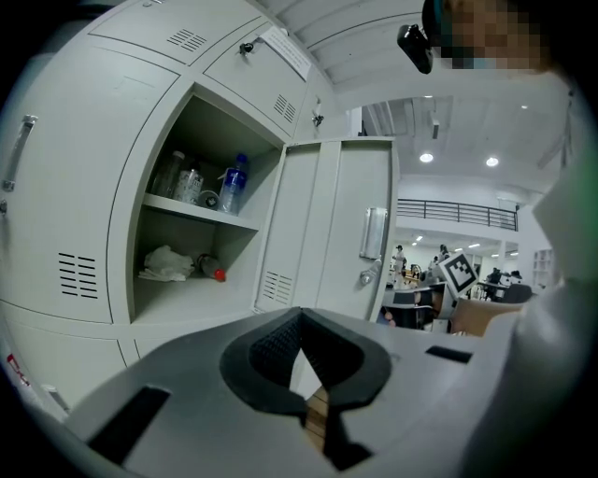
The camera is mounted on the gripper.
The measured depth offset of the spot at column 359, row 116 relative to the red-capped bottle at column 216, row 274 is 166.8 cm.
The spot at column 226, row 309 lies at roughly 28.2 cm from the camera.
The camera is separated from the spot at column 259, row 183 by 40.1 cm.
